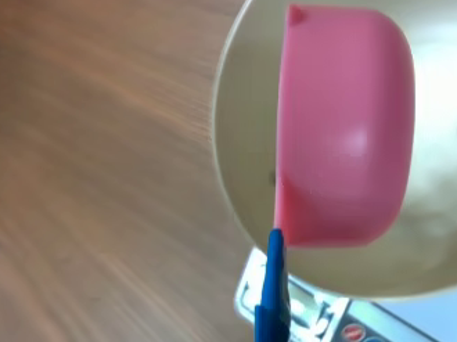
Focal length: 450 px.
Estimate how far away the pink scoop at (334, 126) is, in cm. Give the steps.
True size ≈ 3.4 cm
Endpoints: (277, 124), (413, 129)
Size in pixels = √((413 − 277)² + (129 − 124)²) = 136 px
Depth = focal length × true size / size in pixels = 450 × 3.4 / 136 = 11.2 cm
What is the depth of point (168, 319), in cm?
38.5
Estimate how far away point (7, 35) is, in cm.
55.2
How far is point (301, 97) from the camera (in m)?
0.11
